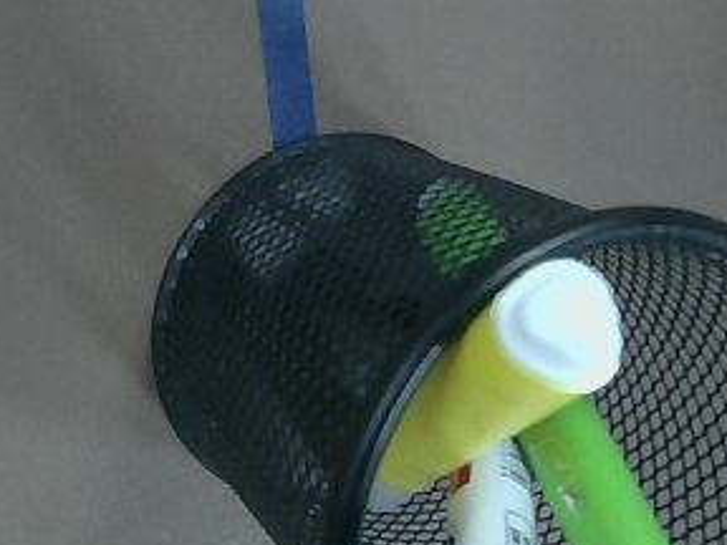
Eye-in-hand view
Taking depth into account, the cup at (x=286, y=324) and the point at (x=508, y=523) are 0.048 m apart.
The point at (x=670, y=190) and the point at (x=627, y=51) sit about 0.037 m from each other.
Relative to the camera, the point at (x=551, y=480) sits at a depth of 0.187 m.
